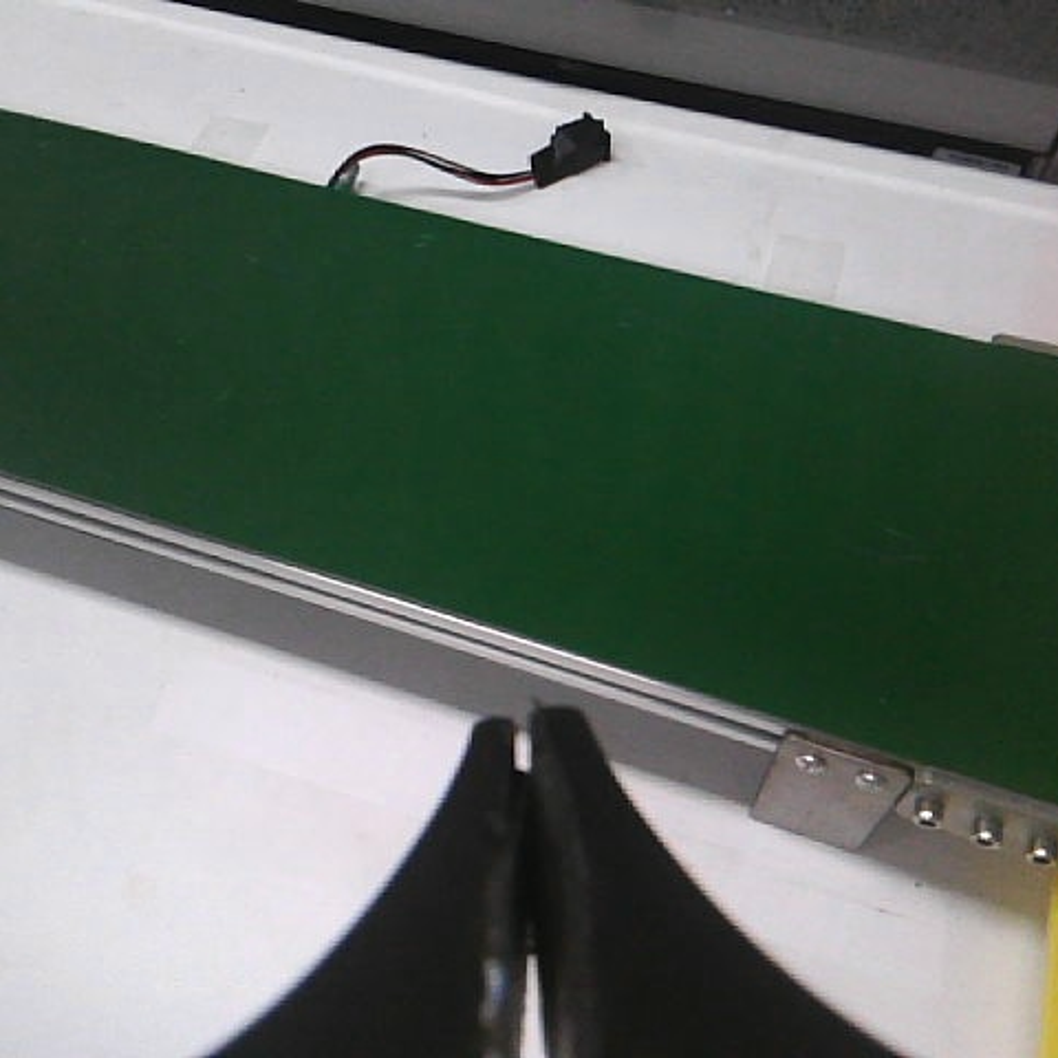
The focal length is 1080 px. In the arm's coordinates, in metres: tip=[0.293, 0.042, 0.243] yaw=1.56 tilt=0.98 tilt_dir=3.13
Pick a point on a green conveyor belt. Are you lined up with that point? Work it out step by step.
Green conveyor belt: at (935, 549)
Going straight down, the gripper lands at: (556, 1056)
Gap right in the picture ~ 0.113 m
Gap up in the picture ~ 0.128 m
Picture right, in the arm's axes = (cos(yaw), sin(yaw)) = (cos(1.56), sin(1.56)) = (0.011, 1.000)
Picture up, in the arm's axes = (-sin(yaw), cos(yaw)) = (-1.000, 0.011)
Move = gap right * picture right + gap up * picture up = 0.113 * (0.011, 1.000) + 0.128 * (-1.000, 0.011) = (-0.127, 0.114) m
Goal = tip + move = (0.293, 0.042) + (-0.127, 0.114) = (0.166, 0.156) m
Length of the move = sqrt((-0.127)**2 + 0.114**2) = 0.171 m
Lined up (within 0.02 m)? 0.171 >= 0.02, so no
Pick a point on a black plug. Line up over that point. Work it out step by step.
Black plug: at (578, 144)
Going straight down, the gripper lands at: (556, 1056)
Gap right in the picture ~ 0.022 m
Gap up in the picture ~ 0.384 m
Picture right, in the arm's axes = (cos(yaw), sin(yaw)) = (cos(1.56), sin(1.56)) = (0.011, 1.000)
Picture up, in the arm's axes = (-sin(yaw), cos(yaw)) = (-1.000, 0.011)
Move = gap right * picture right + gap up * picture up = 0.022 * (0.011, 1.000) + 0.384 * (-1.000, 0.011) = (-0.384, 0.026) m
Goal = tip + move = (0.293, 0.042) + (-0.384, 0.026) = (-0.091, 0.068) m
Length of the move = sqrt((-0.384)**2 + 0.026**2) = 0.385 m
Lined up to begin with (within 0.02 m)? 0.385 >= 0.02, so no
